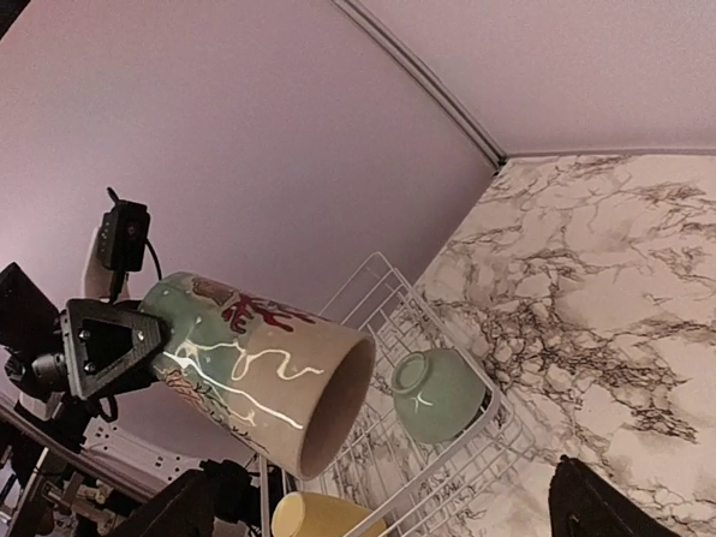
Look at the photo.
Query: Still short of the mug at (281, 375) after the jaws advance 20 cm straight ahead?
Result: no
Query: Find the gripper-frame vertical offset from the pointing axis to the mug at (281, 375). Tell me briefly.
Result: Shift 4.0 cm down.
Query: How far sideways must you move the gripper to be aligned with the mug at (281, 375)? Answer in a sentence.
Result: Centering the tool tip on the mug at (281, 375) calls for a sideways translation of 4.7 cm to the left.
